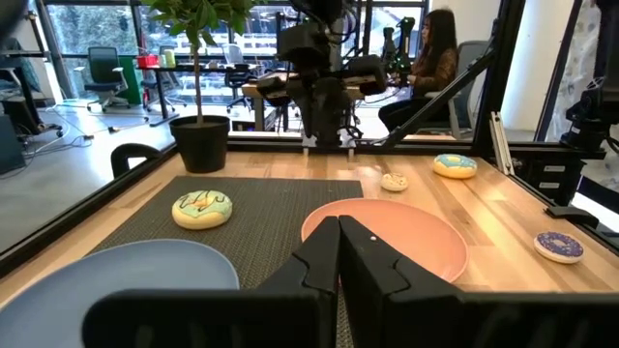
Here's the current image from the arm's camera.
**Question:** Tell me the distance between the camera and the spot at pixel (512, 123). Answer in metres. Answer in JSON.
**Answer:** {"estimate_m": 3.41}

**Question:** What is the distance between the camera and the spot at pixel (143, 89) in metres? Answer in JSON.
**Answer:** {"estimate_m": 3.92}

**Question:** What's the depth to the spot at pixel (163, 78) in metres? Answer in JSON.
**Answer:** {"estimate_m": 3.77}

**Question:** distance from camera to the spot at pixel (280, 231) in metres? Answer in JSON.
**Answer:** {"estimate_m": 0.41}

